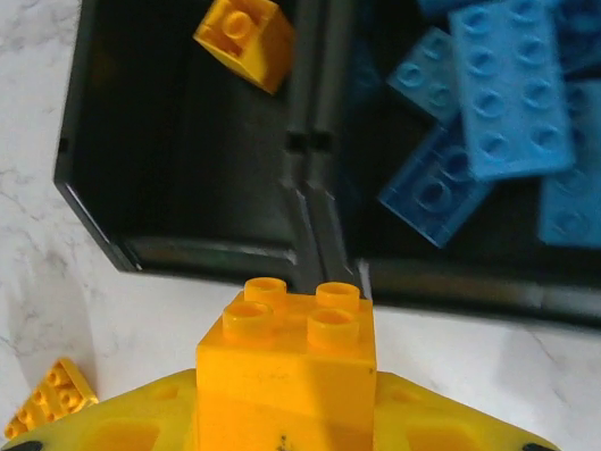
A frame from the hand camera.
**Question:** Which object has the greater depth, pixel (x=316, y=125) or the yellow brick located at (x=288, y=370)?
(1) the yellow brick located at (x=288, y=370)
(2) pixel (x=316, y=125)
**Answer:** 2

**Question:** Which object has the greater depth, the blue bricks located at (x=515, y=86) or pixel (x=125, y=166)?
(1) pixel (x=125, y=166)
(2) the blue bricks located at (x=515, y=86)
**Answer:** 1

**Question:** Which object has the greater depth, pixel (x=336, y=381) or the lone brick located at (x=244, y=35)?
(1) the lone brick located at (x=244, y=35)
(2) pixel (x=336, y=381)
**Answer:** 1

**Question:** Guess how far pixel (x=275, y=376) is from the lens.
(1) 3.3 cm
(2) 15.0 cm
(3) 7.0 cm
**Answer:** 3

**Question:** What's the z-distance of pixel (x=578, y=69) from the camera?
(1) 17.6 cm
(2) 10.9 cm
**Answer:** 1

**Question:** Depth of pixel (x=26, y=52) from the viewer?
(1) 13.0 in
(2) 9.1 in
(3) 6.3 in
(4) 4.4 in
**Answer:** 1

